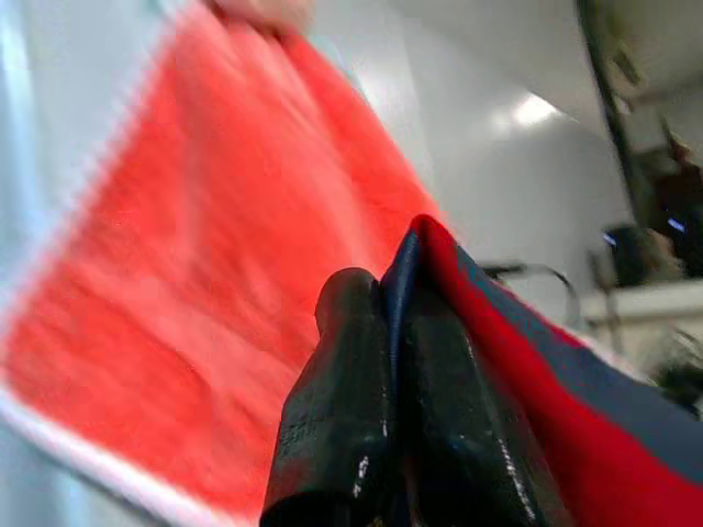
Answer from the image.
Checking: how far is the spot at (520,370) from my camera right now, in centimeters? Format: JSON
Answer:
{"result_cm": 7.0}
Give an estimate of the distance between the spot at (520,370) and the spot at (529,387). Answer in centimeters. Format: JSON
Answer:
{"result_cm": 0.3}
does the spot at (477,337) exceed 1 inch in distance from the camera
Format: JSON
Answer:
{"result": true}
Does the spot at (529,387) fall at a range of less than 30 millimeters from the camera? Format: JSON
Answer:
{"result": false}
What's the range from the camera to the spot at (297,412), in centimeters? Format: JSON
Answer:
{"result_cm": 6.0}
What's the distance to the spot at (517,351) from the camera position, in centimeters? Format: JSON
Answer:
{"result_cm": 7.1}
